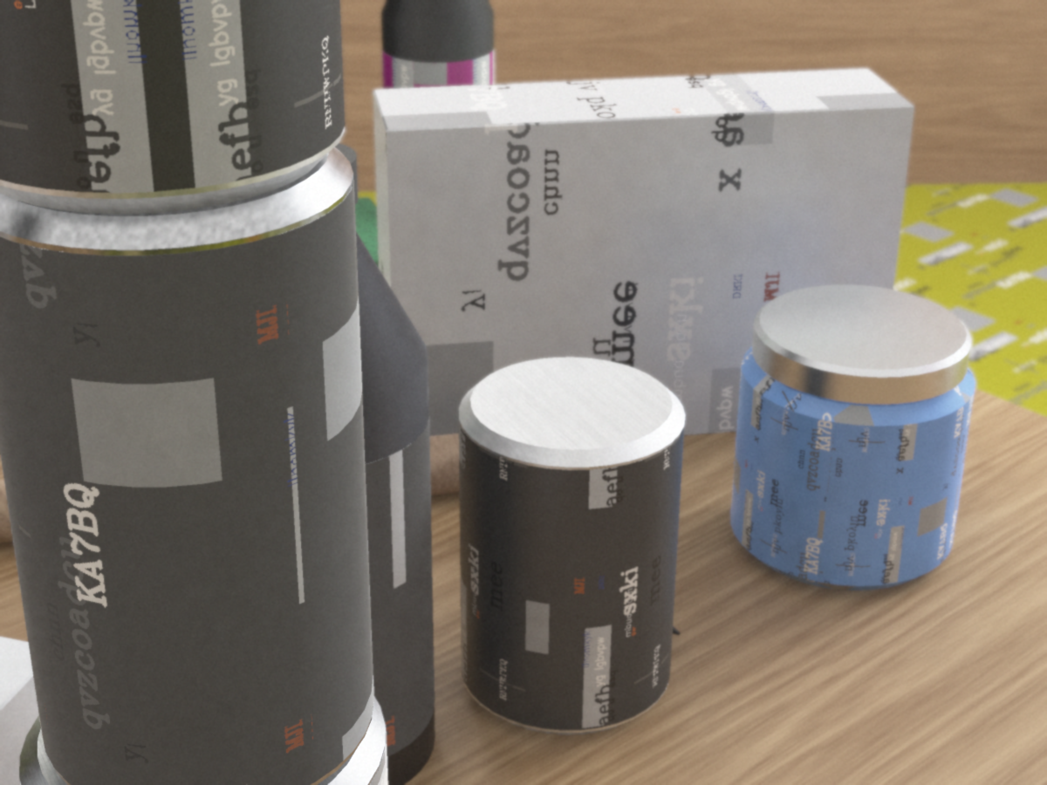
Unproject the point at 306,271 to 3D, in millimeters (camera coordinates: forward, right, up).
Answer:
(282, -36, 20)

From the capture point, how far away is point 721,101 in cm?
71.7

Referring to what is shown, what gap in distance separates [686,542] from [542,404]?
0.16 metres

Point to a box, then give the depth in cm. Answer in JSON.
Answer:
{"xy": [631, 219], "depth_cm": 71.6}

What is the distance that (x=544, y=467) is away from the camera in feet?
1.73

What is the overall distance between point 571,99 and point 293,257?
1.490 ft

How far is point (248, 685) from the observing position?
0.31 metres

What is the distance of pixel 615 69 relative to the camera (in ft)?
11.80

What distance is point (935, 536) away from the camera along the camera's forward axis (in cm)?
65.3

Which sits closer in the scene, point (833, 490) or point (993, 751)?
point (993, 751)

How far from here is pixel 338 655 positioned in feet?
1.05

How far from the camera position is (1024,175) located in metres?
3.76

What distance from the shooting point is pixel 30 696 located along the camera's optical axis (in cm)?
54.7

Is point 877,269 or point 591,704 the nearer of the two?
point 591,704

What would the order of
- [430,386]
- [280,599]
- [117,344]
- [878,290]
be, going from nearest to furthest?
[117,344]
[280,599]
[878,290]
[430,386]

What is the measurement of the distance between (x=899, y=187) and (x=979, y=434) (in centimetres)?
12.3

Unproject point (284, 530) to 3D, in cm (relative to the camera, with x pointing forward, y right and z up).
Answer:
(29.8, -4.2, -2.4)

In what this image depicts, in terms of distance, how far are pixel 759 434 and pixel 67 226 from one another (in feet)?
1.36
